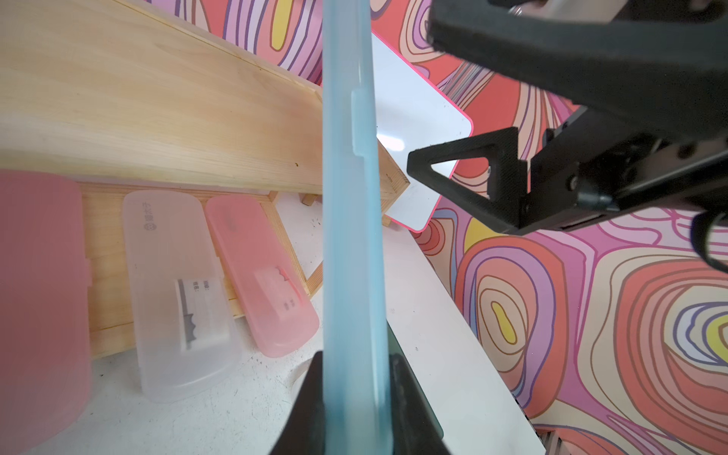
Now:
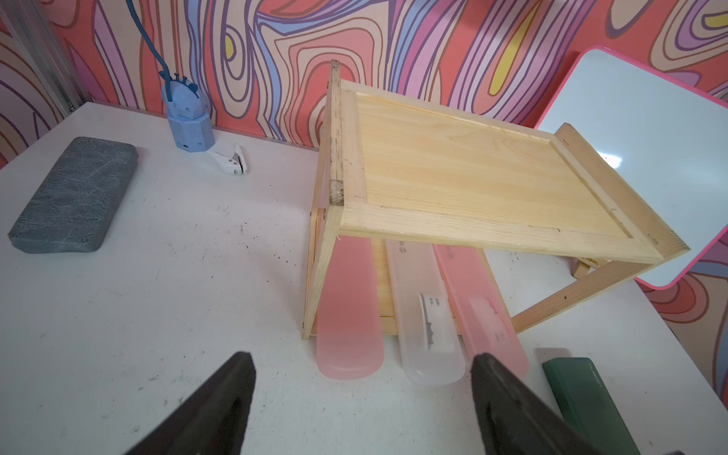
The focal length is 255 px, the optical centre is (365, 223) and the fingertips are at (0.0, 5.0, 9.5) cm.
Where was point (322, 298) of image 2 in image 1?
out of view
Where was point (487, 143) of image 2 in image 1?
[229, 71]
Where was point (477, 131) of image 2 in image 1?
[218, 55]
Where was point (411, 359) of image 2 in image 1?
[154, 373]
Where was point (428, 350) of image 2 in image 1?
[186, 350]
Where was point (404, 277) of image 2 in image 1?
[150, 263]
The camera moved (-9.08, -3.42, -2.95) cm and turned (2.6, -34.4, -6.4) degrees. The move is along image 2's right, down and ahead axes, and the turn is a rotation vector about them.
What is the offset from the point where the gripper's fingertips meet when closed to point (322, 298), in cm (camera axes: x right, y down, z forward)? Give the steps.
Same point in image 1: out of view, so can't triangulate
Estimated depth ≈ 30.9 cm
Right of the camera ≈ -5.2 cm
Down from the camera ≈ 8.4 cm
From the fingertips = (right, down, depth) - fingertips = (-5.2, 8.4, 30.9) - (0.0, 5.0, 9.5) = (-5.2, 3.4, 21.4) cm
Would closing now pinch that exact spot? no
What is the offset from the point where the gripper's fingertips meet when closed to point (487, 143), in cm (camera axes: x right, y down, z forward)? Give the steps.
Same point in image 1: (229, 71)
Lens distortion: small
With the camera's turn undone = (229, 71) rotated by (-2.6, 34.4, 6.4) degrees = (409, 96)
Parallax in x = 409 - 487 = -78 px
Pixels from centre = 409 - 365 = 44 px
Depth = (focal length * move right - pixels from centre * move ahead) / parallax = (255 * (-9.08) - 44 * (-2.95)) / (-78) = (-2315.4 - (-129.8)) / (-78) = -2185.6 / (-78) = 28.0 cm
Right of the camera ≈ 13.4 cm
Down from the camera ≈ -8.3 cm
From the fingertips = (right, down, depth) - fingertips = (13.4, -8.3, 28.0) - (0.0, 5.0, 9.5) = (13.4, -13.3, 18.5) cm
Would closing now pinch that exact spot? no
